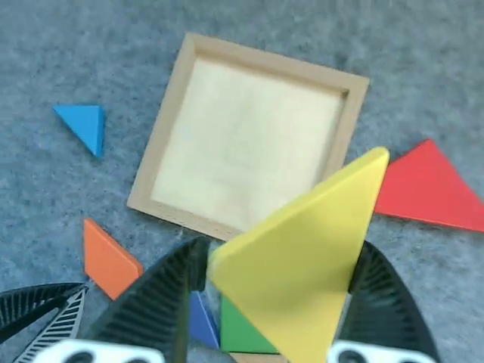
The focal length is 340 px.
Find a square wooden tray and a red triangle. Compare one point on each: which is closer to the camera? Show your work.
Square wooden tray: pixel (254, 125), depth ~ 22.0 cm
Red triangle: pixel (424, 189), depth ~ 19.8 cm
Comparison: 19.8 < 22.0
Closer: red triangle
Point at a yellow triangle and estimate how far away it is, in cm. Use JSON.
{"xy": [284, 271], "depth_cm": 11.0}
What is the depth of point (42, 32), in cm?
24.8
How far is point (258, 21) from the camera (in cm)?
23.0
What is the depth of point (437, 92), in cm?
21.1
